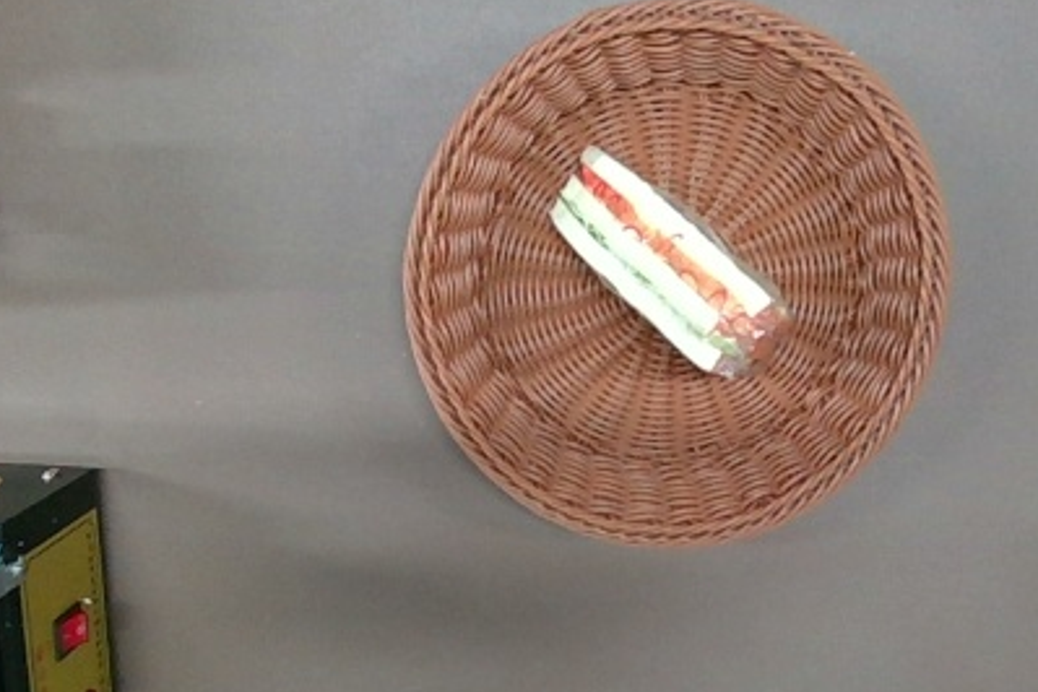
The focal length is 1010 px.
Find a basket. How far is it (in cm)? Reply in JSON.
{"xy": [521, 373], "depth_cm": 60.1}
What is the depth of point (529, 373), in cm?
60.2
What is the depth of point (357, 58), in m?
0.569
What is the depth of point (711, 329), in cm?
47.7
